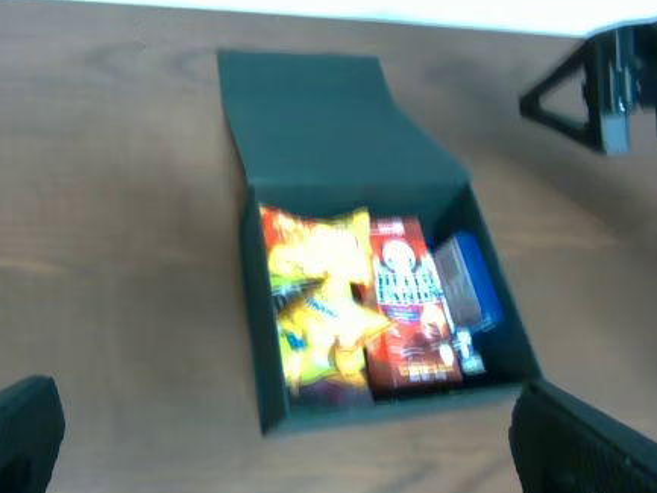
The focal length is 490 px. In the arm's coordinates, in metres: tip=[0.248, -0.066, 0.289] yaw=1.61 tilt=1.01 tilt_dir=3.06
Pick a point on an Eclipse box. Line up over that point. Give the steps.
Eclipse box: pixel (337, 153)
Going straight down, the gripper lands at: (199, 491)
Error right in the image: about 0.095 m
Error up in the image: about 0.268 m
Image right, in the arm's axes = (cos(yaw), sin(yaw)) = (cos(1.61), sin(1.61)) = (-0.039, 0.999)
Image up, in the arm's axes = (-sin(yaw), cos(yaw)) = (-0.999, -0.039)
Move = error right * image right + error up * image up = 0.095 * (-0.039, 0.999) + 0.268 * (-0.999, -0.039) = (-0.271, 0.084) m
New position = tip + move = (0.248, -0.066) + (-0.271, 0.084) = (-0.023, 0.018) m
Length of the move = sqrt((-0.271)^2 + 0.084^2) = 0.284 m
Already lined up (within 0.02 m)? 0.284 >= 0.02, so no
